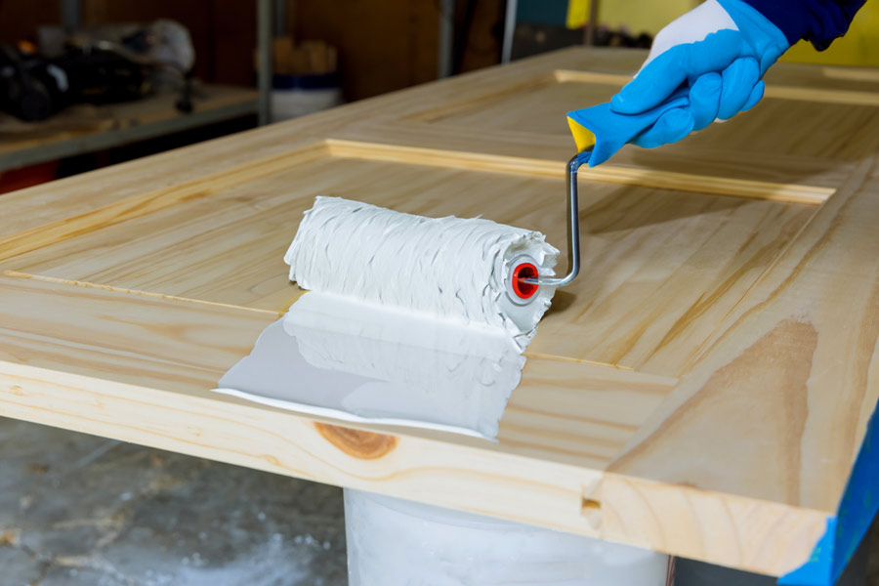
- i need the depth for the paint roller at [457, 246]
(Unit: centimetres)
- 105.1 centimetres
